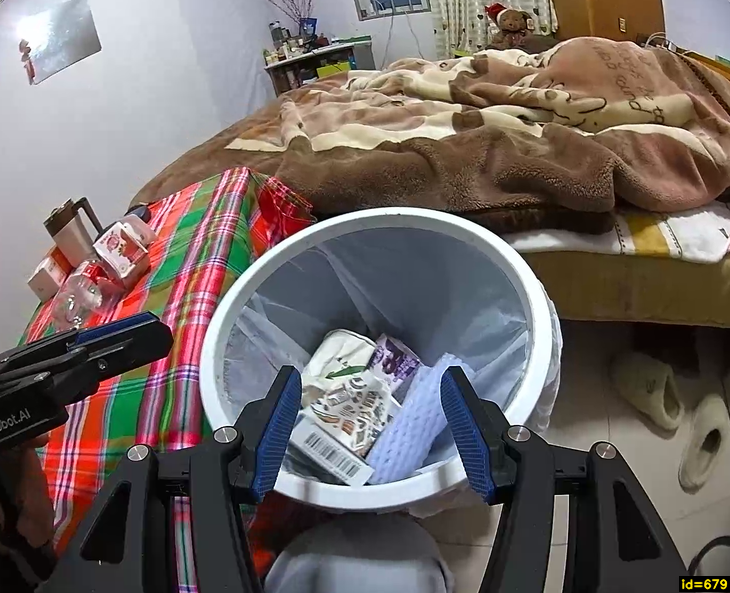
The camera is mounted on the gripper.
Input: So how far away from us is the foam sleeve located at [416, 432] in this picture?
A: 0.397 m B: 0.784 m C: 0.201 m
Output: C
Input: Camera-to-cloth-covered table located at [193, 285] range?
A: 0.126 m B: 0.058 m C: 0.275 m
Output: C
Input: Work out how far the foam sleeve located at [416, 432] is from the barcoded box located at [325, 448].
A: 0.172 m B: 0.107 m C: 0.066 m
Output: C
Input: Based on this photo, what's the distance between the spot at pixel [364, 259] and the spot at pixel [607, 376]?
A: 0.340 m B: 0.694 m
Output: B
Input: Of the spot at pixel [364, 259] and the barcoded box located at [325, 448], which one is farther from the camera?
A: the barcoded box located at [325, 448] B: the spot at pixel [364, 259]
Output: B
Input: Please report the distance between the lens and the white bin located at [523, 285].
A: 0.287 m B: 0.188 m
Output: B
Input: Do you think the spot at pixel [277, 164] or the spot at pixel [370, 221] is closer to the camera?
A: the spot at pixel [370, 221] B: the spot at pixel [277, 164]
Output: A
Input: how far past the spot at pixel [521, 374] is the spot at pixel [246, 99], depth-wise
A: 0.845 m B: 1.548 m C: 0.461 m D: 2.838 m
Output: B
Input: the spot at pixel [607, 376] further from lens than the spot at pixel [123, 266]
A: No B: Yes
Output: B
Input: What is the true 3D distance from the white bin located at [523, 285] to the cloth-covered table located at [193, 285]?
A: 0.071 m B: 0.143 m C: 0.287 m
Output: C
